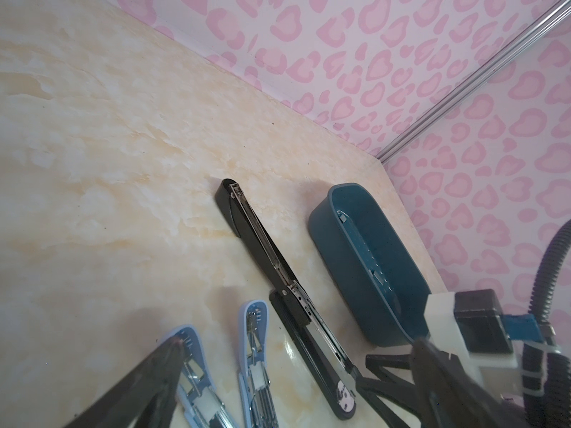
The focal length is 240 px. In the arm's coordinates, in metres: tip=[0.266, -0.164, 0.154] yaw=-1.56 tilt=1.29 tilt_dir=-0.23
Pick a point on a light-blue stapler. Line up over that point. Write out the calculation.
Light-blue stapler: at (194, 370)
Spot straight below the gripper: (166, 398)
Gap right in the picture ≈ 0.010 m
Gap up in the picture ≈ 0.016 m
Picture right, in the arm's axes = (cos(yaw), sin(yaw)) = (cos(-1.56), sin(-1.56)) = (0.011, -1.000)
Picture up, in the arm's axes = (-sin(yaw), cos(yaw)) = (1.000, 0.011)
Move = gap right * picture right + gap up * picture up = 0.010 * (0.011, -1.000) + 0.016 * (1.000, 0.011) = (0.016, -0.010) m
New position = tip + move = (0.266, -0.164) + (0.016, -0.010) = (0.282, -0.174) m
Length of the move = sqrt(0.016^2 + (-0.010)^2) = 0.019 m
Lined up before moving (within 0.02 m)? 0.019 < 0.02, so yes
